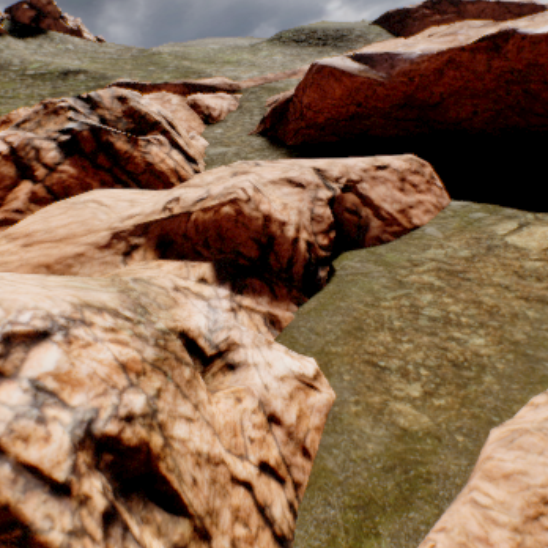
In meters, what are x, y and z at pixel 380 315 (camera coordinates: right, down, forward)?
(3.43, 1.22, 16.96)

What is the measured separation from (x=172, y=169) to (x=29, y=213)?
26.6 feet

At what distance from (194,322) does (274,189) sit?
25.2ft

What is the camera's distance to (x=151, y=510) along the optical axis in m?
8.27

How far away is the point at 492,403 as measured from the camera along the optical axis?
13.8m

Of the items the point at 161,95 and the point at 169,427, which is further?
the point at 161,95

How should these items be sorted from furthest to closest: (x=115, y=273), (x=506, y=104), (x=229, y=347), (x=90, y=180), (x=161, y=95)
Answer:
(x=161, y=95) > (x=506, y=104) > (x=90, y=180) > (x=115, y=273) > (x=229, y=347)

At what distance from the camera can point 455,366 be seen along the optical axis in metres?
15.0

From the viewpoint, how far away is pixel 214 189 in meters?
18.7

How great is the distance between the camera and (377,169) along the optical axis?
23583mm

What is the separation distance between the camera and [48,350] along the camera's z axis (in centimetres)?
832

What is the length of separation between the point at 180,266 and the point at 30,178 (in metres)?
11.3

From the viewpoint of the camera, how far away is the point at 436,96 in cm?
2965

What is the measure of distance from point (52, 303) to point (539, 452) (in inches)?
361

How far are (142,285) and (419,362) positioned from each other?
8.12m

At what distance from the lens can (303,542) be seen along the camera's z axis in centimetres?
1112

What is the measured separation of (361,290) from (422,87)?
17.3 metres

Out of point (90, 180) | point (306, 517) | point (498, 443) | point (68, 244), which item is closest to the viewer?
point (498, 443)

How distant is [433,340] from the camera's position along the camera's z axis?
1590 cm

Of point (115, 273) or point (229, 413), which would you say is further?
point (115, 273)

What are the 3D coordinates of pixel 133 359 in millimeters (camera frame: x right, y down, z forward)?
(-2622, 1512, 9662)

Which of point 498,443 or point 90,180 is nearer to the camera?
point 498,443

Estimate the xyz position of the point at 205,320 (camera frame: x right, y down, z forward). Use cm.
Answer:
(-191, 118, 1430)
